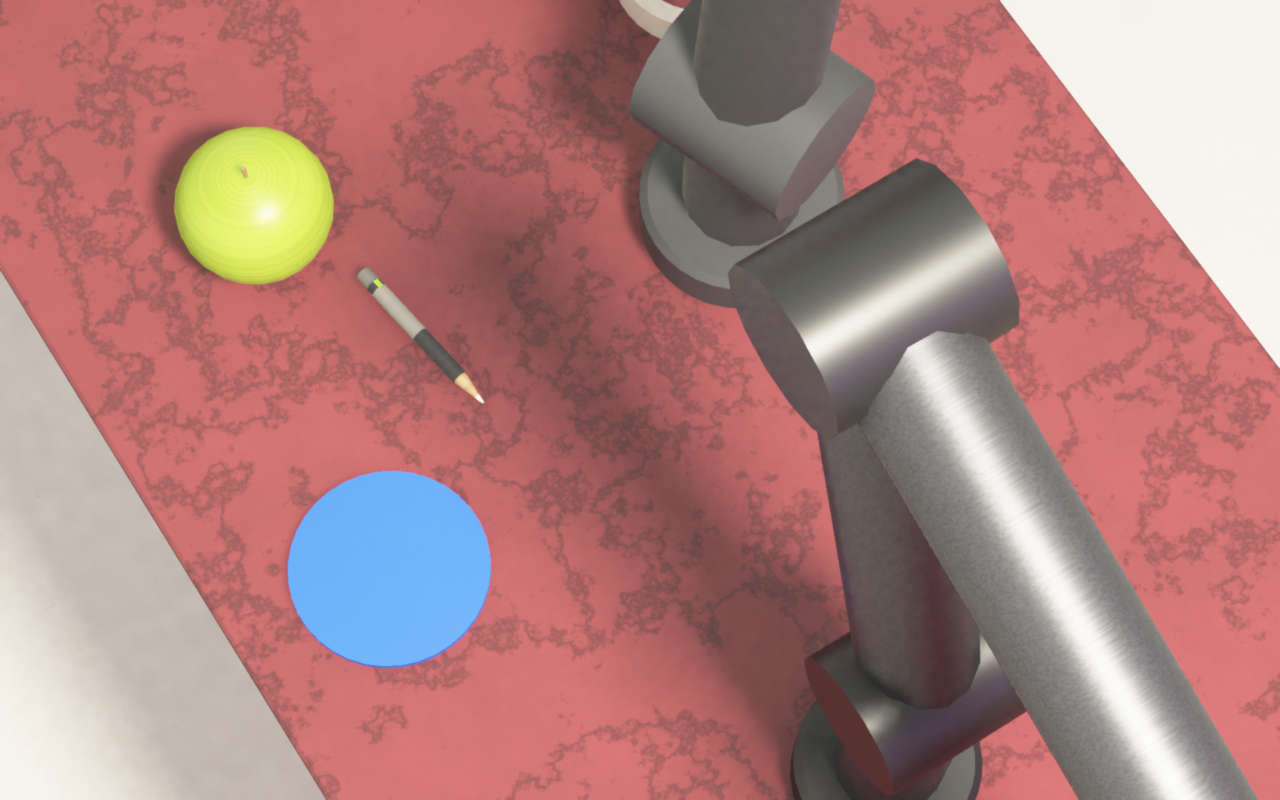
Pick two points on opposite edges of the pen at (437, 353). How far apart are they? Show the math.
Real size ≈ 9.7 cm
Endpoints: (360, 270), (482, 402)
Size in the image = √((482 - 360)² + (402 - 270)²) = 180 px
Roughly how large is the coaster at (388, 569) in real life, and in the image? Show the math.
Real size ≈ 10.3 cm
Endpoints: (288, 569), (490, 569)
Size in the image = 490 - 288 = 202 px
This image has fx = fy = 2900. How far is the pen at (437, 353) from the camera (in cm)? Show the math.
Distance = focal length × real size / size in the image = 2900 × 9.7 / 180 = 156.3 cm
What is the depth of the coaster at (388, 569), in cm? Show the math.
Distance = focal length × real size / size in the image = 2900 × 10.3 / 202 = 147.9 cm
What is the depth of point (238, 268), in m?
1.488
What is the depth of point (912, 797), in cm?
137.8
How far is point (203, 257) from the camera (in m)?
1.492
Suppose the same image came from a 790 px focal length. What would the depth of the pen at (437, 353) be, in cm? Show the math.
Distance = focal length × real size / size in the image = 790 × 9.7 / 180 = 42.6 cm
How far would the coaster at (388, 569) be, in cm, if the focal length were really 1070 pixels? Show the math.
Distance = focal length × real size / size in the image = 1070 × 10.3 / 202 = 54.6 cm
